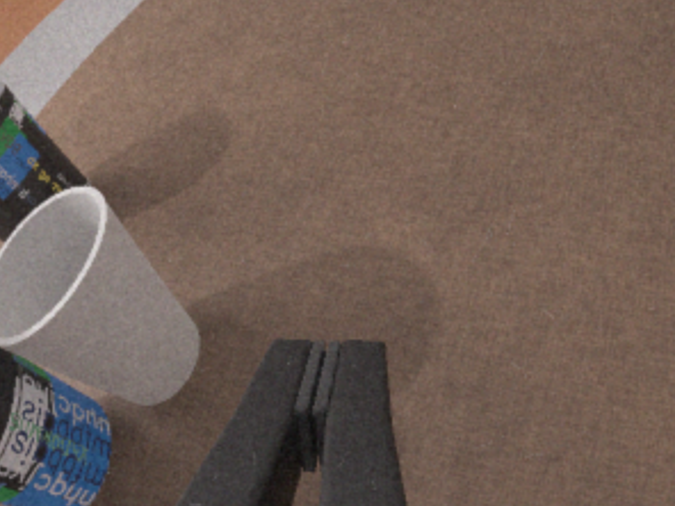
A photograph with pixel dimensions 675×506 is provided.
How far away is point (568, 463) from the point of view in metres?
0.168

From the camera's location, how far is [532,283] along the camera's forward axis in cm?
21.5

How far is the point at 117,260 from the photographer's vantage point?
19.5cm

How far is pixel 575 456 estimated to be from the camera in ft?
0.554

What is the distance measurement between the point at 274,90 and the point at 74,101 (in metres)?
0.258

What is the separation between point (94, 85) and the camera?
19.57 inches

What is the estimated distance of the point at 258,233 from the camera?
28.6cm

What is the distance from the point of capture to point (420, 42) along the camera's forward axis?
346 mm

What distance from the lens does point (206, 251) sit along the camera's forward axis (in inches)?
11.50

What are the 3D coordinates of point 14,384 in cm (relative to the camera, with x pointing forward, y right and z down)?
(19.2, -13.2, 4.6)

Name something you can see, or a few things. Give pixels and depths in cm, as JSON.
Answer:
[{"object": "cup", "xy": [103, 308], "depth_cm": 19.0}]

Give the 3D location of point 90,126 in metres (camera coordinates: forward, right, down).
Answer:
(0.443, -0.217, -0.114)
